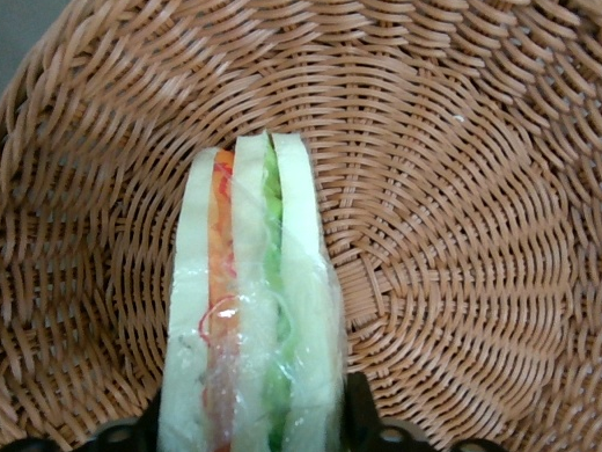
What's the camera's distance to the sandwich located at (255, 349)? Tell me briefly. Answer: About 12.5 cm from the camera.
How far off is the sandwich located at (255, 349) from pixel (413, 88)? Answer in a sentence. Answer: That's roughly 13.4 cm.
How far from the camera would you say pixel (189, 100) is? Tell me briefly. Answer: About 20.1 cm from the camera.
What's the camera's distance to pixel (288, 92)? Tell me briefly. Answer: About 19.9 cm.
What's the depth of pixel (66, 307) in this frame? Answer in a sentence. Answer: I'd estimate 19.2 cm.
